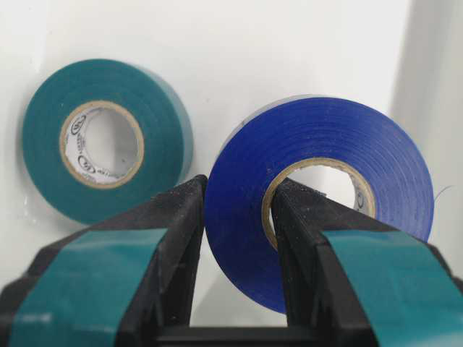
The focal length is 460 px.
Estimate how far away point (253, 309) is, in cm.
21.5
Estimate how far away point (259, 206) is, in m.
0.14
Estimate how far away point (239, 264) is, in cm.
13.8
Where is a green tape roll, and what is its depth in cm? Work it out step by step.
Pixel: (89, 193)
Opposite edges: (29, 171), (177, 97)
Apparent span = √((177 − 29)² + (171 − 97)²) = 165 px
True span ≈ 7.1 cm
Distance from the camera = focal length × true span ÷ apparent span = 460 × 7.1 ÷ 165 = 19.8 cm
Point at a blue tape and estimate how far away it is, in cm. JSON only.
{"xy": [304, 128], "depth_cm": 13.1}
